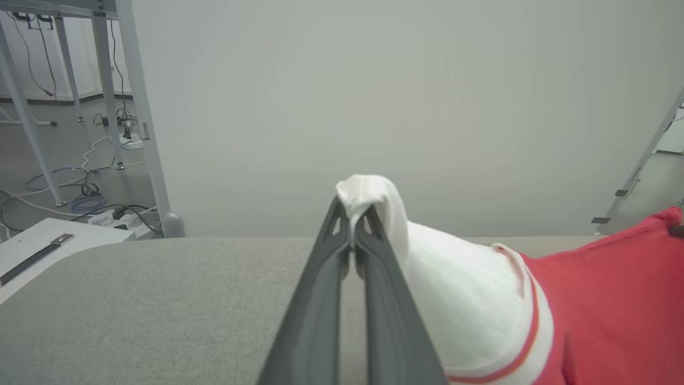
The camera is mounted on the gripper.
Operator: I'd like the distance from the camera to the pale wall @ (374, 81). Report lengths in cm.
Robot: 50.6 cm
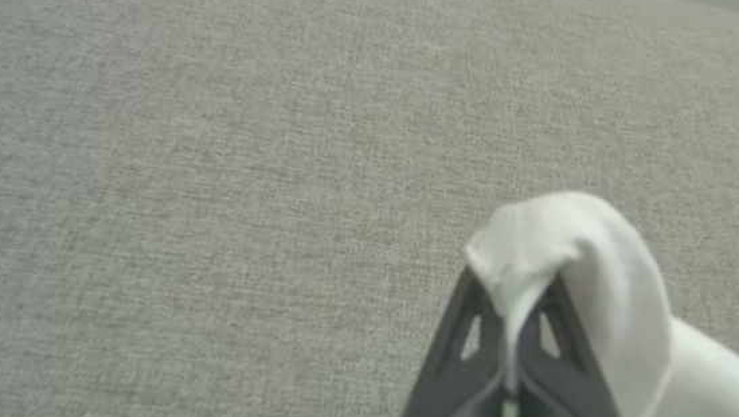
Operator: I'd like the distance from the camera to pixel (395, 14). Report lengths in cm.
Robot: 25.8 cm
